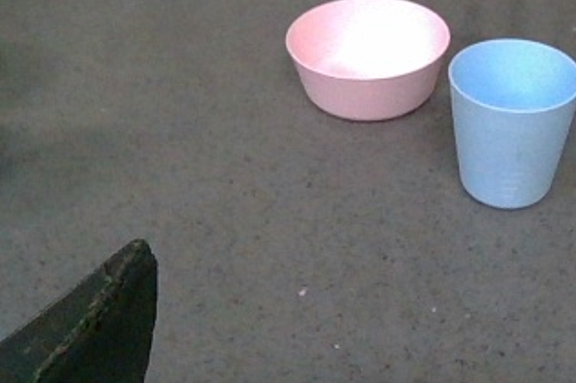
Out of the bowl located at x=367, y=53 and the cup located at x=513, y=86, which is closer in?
The cup.
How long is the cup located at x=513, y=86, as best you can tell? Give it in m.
0.104m.
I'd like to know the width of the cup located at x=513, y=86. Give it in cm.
6.5cm.
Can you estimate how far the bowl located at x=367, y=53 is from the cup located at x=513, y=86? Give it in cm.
16.6cm.
